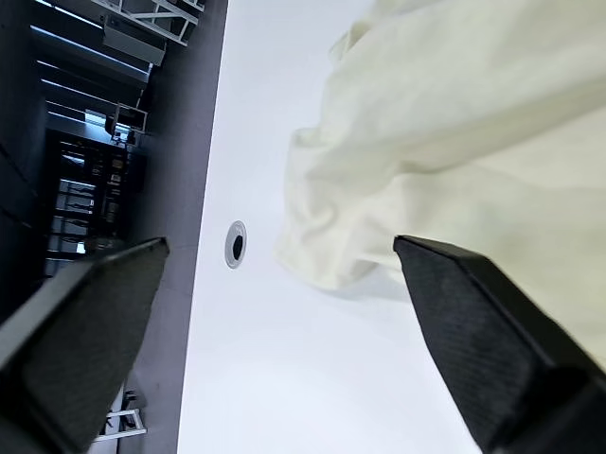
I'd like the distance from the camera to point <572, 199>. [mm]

116

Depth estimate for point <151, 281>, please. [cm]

8.6

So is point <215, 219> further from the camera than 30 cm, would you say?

Yes.

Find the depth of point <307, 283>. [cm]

25.8

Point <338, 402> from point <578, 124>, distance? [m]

0.209

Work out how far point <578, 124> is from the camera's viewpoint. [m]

0.119

